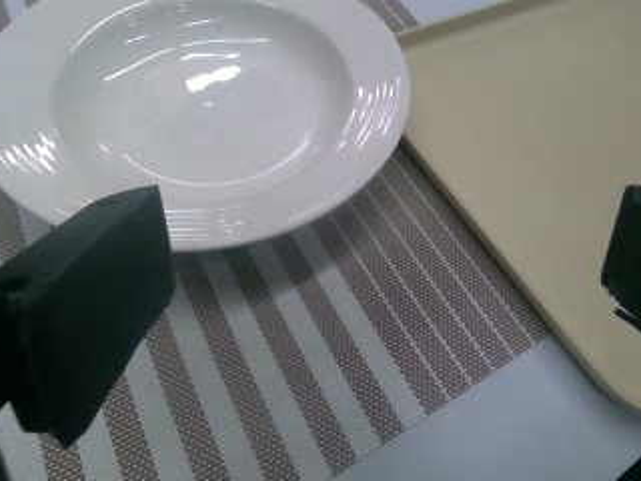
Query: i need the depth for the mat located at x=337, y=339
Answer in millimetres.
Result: 196 millimetres
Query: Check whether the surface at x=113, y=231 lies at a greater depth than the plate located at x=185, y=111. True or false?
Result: False
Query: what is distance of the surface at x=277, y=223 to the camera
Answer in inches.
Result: 7.4 inches
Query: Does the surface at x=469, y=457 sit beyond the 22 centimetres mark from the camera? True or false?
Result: False
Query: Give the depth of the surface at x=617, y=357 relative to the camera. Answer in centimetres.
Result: 19.2 centimetres
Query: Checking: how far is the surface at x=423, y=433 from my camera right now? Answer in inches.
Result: 6.9 inches
